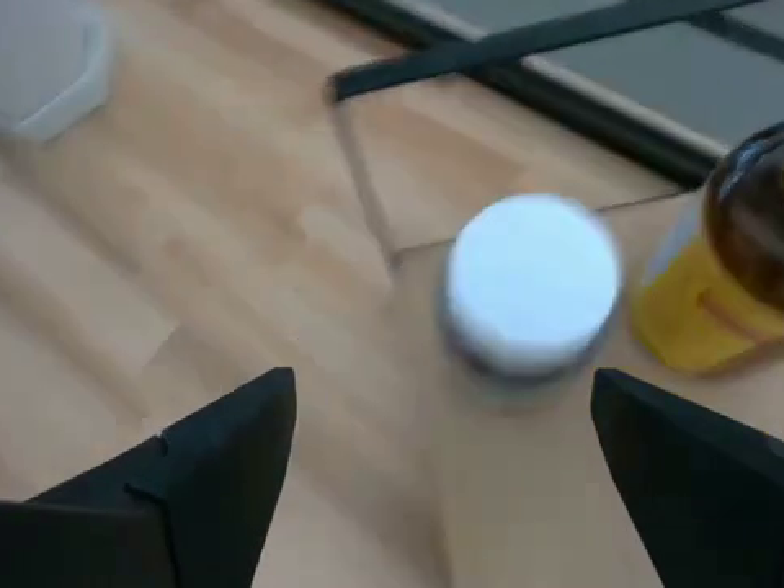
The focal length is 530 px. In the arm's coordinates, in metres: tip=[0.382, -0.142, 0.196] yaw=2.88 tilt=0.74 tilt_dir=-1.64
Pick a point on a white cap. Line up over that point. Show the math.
White cap: at (531, 283)
Going straight down, the gripper lands at: (477, 451)
Offset right in the picture ≈ 0.021 m
Offset up in the picture ≈ 0.038 m
Picture right, in the arm's axes = (cos(yaw), sin(yaw)) = (cos(2.88), sin(2.88)) = (-0.966, 0.259)
Picture up, in the arm's axes = (-sin(yaw), cos(yaw)) = (-0.259, -0.966)
Move = offset right × picture right + offset up × picture up = 0.021 × (-0.966, 0.259) + 0.038 × (-0.259, -0.966) = (-0.030, -0.031) m
Goal = tip + move = (0.382, -0.142) + (-0.030, -0.031) = (0.352, -0.173) m
Distance to move = √((-0.030)² + (-0.031)²) = 0.043 m
Already lined up (within 0.02 m)? 0.043 ≥ 0.02, so no
